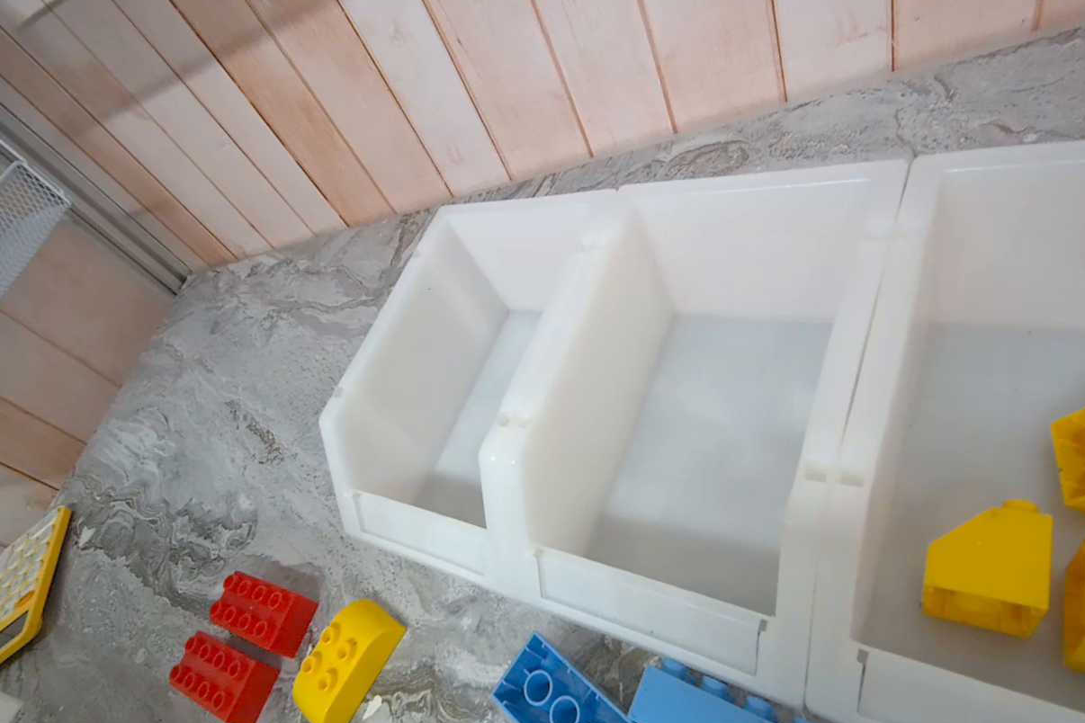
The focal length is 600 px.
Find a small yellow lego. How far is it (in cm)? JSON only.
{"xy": [341, 668], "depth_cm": 30.5}
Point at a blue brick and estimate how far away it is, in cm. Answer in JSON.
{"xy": [563, 713], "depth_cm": 24.4}
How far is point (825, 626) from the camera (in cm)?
18.1
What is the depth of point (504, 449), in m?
0.241
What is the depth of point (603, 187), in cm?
42.7
